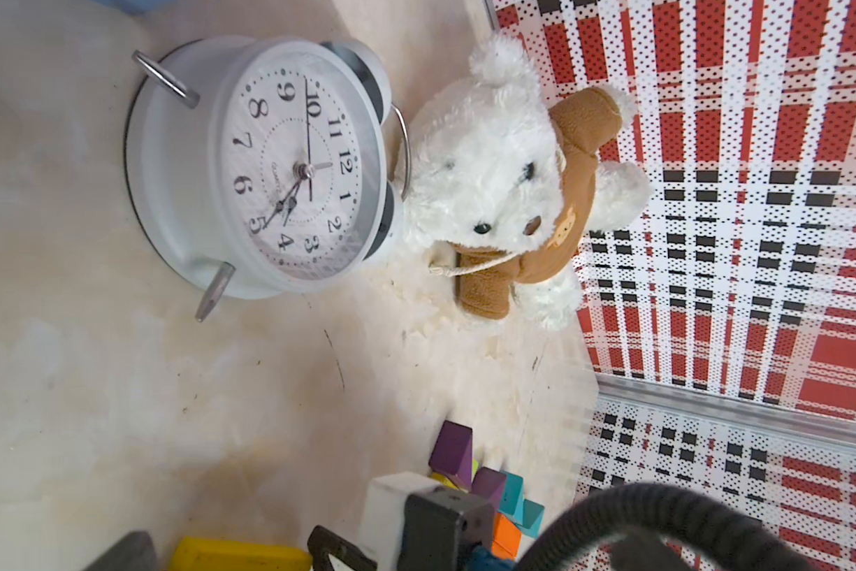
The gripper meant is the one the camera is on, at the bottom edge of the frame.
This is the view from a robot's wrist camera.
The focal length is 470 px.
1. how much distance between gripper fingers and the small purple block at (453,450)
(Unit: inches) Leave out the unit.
13.1
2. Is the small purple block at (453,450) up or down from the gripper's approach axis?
down
